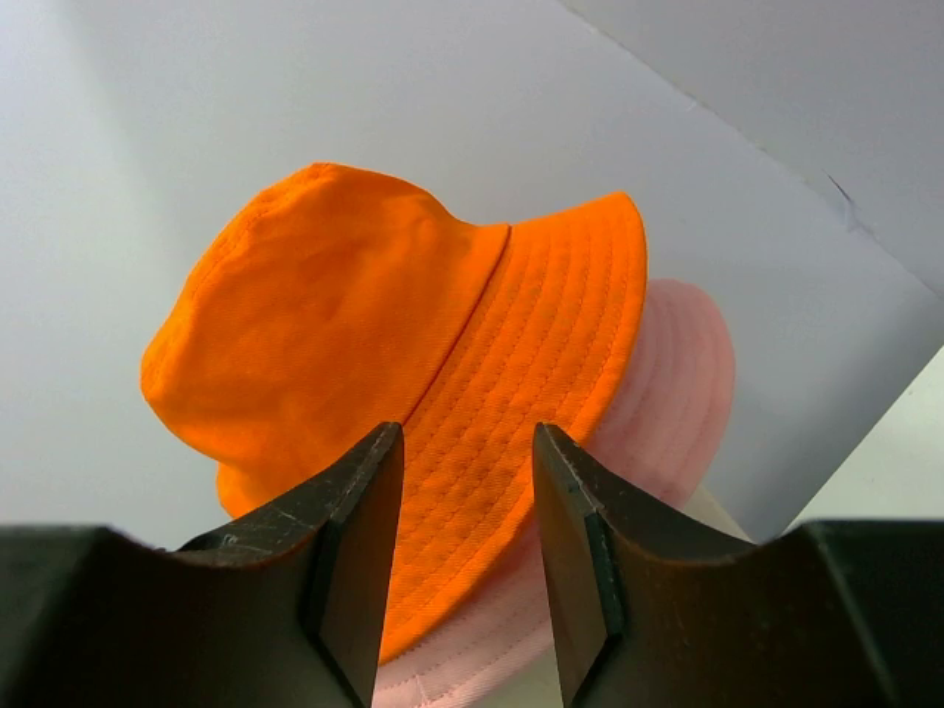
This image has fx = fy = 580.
Going from the top of the image toward the bottom, which do you get to later: the orange hat at (345, 309) or the pink bucket hat at (660, 431)?
The pink bucket hat.
Is the x-value of the orange hat at (345, 309) larger than that of the pink bucket hat at (660, 431) in the image?
No.
Would rotating the camera to the left push the pink bucket hat at (660, 431) further from the centre of view?
Yes.
